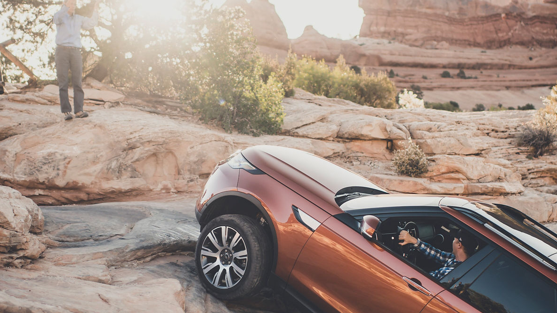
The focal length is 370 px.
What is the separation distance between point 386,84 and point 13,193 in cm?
1925

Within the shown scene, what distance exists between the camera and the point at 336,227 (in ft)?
9.31

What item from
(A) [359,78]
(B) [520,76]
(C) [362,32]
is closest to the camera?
(A) [359,78]

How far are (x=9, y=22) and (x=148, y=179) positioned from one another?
8.38 metres

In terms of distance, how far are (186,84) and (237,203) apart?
827 cm

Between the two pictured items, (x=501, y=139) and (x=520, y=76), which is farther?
(x=520, y=76)

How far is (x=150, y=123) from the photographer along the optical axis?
7.73 m

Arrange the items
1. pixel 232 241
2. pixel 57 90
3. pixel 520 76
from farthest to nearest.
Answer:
pixel 520 76
pixel 57 90
pixel 232 241

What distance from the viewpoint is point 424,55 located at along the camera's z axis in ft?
196

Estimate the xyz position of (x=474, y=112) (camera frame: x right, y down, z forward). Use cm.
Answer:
(773, -172, 1435)

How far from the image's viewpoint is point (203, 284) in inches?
142

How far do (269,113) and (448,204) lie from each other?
25.6 ft

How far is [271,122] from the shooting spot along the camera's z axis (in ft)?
33.6

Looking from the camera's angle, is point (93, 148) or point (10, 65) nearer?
point (93, 148)

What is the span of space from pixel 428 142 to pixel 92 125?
837 centimetres

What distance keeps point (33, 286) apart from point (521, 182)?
11.3m

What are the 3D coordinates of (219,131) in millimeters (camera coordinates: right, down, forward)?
(-1513, -648, 9431)

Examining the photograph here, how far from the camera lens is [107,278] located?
3.16 m

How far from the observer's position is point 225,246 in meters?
3.36

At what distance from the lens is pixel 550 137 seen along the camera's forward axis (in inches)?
426

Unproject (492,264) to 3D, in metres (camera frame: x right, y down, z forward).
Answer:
(1.40, 0.71, 2.36)

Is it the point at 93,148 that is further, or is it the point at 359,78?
the point at 359,78

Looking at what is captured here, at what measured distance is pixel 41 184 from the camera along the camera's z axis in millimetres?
6467
